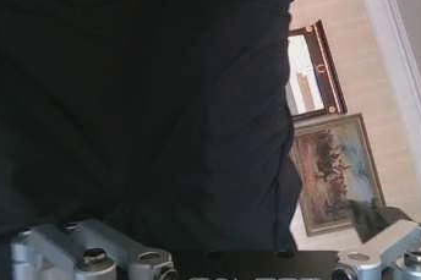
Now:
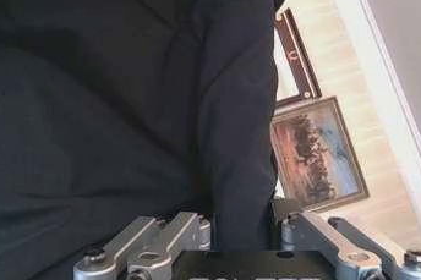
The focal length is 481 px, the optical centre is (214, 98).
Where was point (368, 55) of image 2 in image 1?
[399, 74]
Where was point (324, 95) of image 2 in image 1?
[350, 112]
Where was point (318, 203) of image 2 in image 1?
[335, 221]
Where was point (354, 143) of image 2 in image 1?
[377, 163]
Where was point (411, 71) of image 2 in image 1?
out of view
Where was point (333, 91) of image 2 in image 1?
[359, 108]
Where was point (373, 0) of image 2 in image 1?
[408, 18]
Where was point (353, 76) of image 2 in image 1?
[380, 94]
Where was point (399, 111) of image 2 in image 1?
out of view
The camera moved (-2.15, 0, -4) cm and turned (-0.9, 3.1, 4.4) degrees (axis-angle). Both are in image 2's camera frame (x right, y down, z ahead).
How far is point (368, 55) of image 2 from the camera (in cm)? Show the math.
In image 1: (399, 74)
Lens distortion: small
Corrected for the turn = (399, 74) rotated by (0.9, -3.1, -4.4) degrees = (367, 54)
Disparity in x = 367 − 368 = -1 px, too small to triangulate
Estimated depth ≈ 384.9 cm
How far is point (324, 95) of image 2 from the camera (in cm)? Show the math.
In image 1: (350, 112)
Lens distortion: small
Corrected for the turn = (350, 112) rotated by (0.9, -3.1, -4.4) degrees = (323, 95)
Disparity in x = 323 − 324 = -1 px, too small to triangulate
Estimated depth ≈ 380.6 cm
